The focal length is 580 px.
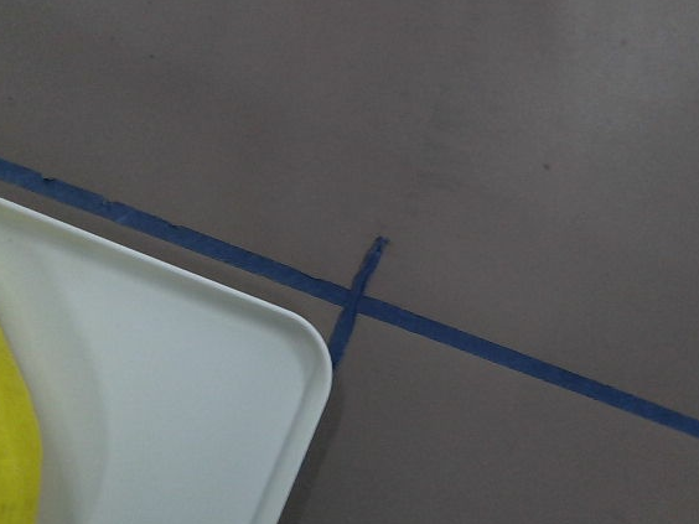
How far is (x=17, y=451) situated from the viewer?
0.822ft

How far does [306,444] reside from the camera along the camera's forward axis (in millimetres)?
291

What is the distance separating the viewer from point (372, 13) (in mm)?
321

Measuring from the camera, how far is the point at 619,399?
32.7 cm

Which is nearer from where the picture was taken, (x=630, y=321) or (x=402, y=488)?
(x=402, y=488)

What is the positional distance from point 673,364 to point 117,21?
362mm

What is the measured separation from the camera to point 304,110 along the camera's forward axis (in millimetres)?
310

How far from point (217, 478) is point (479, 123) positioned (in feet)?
0.773

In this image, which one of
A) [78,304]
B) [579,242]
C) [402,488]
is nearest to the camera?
[78,304]

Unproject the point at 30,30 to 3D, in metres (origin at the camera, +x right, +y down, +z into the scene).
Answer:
(-0.160, -0.116, 0.291)

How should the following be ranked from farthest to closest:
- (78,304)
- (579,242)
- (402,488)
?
1. (579,242)
2. (402,488)
3. (78,304)

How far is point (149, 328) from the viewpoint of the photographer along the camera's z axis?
287 mm

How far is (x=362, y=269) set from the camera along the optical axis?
0.309 m

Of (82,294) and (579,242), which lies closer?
(82,294)

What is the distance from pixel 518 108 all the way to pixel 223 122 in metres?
0.166

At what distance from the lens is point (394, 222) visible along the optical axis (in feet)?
1.029

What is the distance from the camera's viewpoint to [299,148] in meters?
0.308

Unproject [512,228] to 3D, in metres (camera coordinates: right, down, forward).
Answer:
(0.092, -0.019, 0.324)

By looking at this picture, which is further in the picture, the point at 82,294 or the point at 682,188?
the point at 682,188

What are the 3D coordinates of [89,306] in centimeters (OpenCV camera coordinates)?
(-12.7, 2.2, 28.4)

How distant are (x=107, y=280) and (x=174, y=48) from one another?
124 mm

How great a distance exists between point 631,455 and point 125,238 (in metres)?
0.302

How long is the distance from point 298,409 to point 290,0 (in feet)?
0.715
